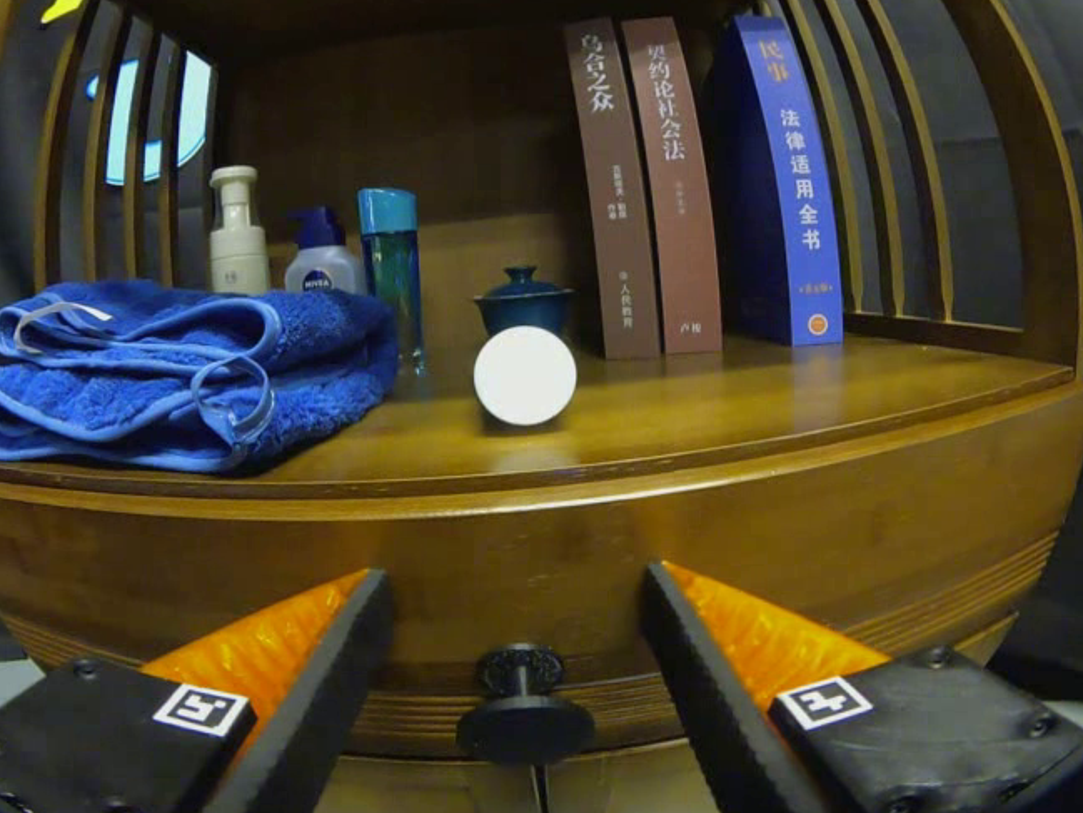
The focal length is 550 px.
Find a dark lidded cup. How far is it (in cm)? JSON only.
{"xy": [528, 304], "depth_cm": 36.9}
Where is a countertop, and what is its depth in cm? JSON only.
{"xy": [735, 413], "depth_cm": 18.1}
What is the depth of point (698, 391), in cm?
22.4
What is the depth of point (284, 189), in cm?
47.2
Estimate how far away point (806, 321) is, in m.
0.317
